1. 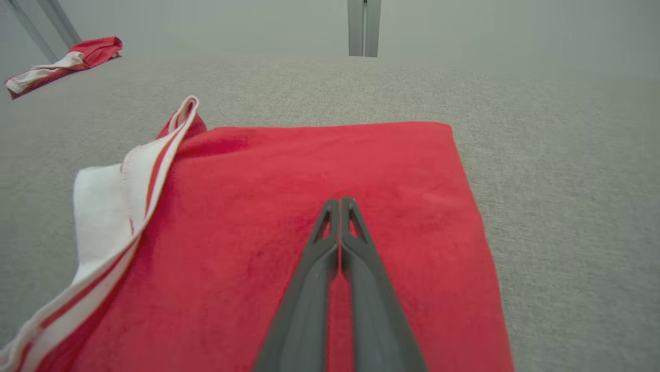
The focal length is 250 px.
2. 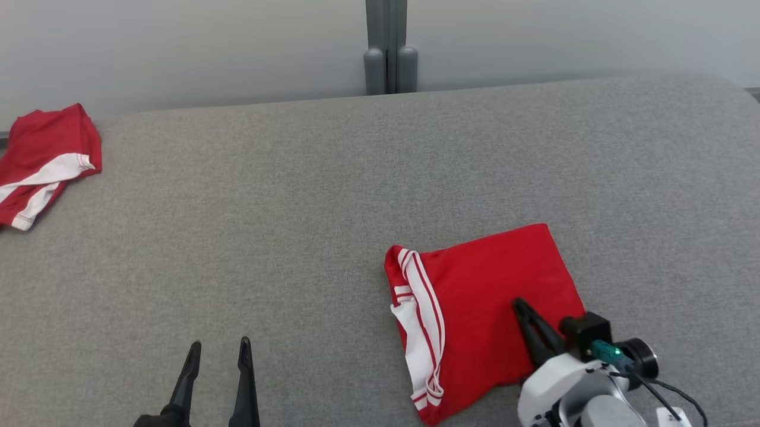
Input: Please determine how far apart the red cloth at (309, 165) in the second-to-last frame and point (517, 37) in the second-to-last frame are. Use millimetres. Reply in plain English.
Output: In the real scene, the red cloth at (309, 165) in the second-to-last frame and point (517, 37) in the second-to-last frame are separated by 656 mm, point to point.
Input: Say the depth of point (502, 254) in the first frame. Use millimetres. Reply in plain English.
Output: Point (502, 254) in the first frame is at a depth of 142 mm.
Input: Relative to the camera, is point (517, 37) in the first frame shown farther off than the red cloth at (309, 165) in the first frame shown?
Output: yes
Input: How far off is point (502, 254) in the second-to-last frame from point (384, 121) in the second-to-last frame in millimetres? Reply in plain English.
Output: A string stretched from point (384, 121) in the second-to-last frame to point (502, 254) in the second-to-last frame would measure 138 mm.
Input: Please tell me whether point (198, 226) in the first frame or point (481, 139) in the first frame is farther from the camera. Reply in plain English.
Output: Between point (198, 226) in the first frame and point (481, 139) in the first frame, the object deeper in the scene is point (481, 139) in the first frame.
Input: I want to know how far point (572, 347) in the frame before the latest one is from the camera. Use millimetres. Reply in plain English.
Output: The scene depth at point (572, 347) in the frame before the latest one is 112 mm.
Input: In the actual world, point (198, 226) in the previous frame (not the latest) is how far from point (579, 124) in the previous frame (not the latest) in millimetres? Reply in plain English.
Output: The distance from point (198, 226) in the previous frame (not the latest) to point (579, 124) in the previous frame (not the latest) is 310 mm.
